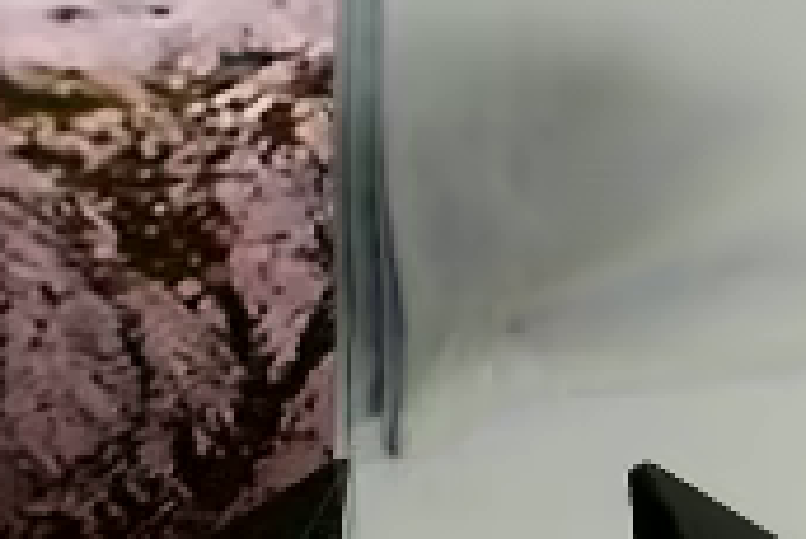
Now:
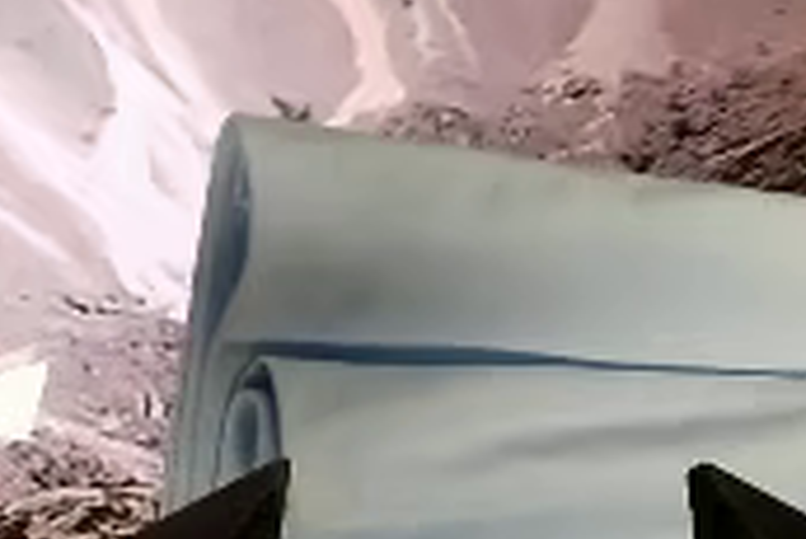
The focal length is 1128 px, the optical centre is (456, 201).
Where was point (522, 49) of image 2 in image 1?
out of view
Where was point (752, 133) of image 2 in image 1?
out of view
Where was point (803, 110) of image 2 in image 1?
out of view
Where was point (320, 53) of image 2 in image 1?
out of view
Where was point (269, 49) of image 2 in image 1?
out of view
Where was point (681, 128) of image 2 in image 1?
out of view
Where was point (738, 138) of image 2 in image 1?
out of view
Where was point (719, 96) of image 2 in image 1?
out of view
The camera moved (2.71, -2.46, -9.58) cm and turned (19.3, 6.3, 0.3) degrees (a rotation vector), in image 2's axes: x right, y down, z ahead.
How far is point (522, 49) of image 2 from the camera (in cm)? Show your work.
Same point in image 1: out of view, so can't triangulate
Estimated depth ≈ 27.2 cm
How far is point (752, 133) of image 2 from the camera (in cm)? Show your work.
Same point in image 1: out of view, so can't triangulate
Estimated depth ≈ 30.9 cm
